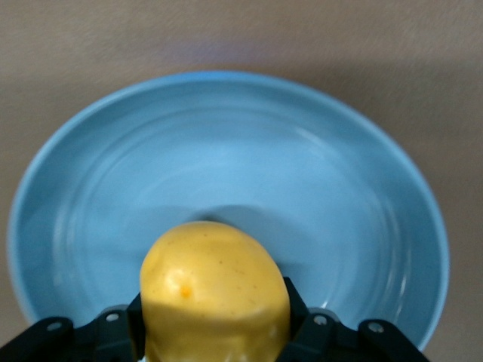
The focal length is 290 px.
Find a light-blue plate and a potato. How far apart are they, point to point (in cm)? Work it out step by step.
Light-blue plate: at (317, 173), depth ≈ 13.7 cm
Potato: at (214, 297), depth ≈ 10.9 cm
Gap across the image ≈ 6.5 cm
Depth gap = 13.7 - 10.9 = 2.8 cm
Straight-line distance = sqrt(gap across the image^2 + depth gap^2) = sqrt(6.5^2 + 2.8^2) = 7.1 cm
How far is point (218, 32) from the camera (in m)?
0.121
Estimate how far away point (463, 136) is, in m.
0.129
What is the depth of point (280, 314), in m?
0.116
